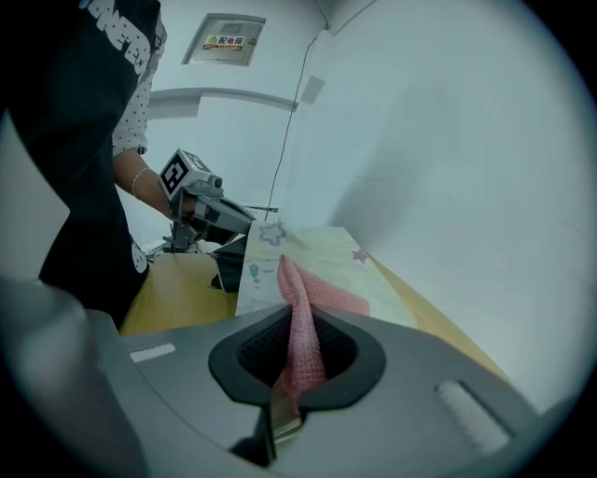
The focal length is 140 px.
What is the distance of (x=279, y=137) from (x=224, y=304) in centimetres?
106.6

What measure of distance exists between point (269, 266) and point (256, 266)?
0.01 metres

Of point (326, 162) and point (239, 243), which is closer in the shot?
point (239, 243)

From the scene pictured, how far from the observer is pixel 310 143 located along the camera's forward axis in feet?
2.66

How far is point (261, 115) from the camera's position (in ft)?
2.54

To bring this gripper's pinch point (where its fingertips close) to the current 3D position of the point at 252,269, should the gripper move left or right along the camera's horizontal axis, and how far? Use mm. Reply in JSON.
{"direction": "left", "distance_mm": 45}

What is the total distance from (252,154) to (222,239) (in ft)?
2.92

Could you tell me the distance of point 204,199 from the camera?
189 mm

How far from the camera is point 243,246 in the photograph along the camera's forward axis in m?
0.18

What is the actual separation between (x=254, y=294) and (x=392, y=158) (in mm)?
507

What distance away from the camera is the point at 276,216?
3.578 feet

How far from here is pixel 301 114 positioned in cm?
84.1

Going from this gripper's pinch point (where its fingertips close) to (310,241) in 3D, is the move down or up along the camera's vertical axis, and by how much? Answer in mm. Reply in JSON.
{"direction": "up", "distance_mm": 46}

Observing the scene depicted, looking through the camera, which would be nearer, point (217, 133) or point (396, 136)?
point (396, 136)

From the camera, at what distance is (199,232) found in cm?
21.3

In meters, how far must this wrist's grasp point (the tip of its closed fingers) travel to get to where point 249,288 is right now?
0.05

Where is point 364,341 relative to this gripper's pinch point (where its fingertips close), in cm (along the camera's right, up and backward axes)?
(3.6, 0.6, 5.6)

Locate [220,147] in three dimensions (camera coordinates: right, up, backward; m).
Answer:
(-0.532, 0.599, -0.784)

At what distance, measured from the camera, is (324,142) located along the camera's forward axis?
68.2 cm

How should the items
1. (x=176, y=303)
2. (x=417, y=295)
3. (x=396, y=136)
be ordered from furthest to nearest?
(x=396, y=136) → (x=417, y=295) → (x=176, y=303)

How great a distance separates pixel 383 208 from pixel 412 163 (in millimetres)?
160

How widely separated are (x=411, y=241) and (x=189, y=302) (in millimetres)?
512

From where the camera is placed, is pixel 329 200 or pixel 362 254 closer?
pixel 362 254

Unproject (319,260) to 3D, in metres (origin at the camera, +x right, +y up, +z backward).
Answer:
(0.025, -0.030, -0.173)

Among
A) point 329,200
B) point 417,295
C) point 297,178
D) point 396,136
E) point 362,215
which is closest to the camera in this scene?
point 417,295

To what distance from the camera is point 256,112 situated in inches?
29.66

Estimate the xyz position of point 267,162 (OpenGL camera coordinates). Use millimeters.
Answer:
(-235, 529, -941)
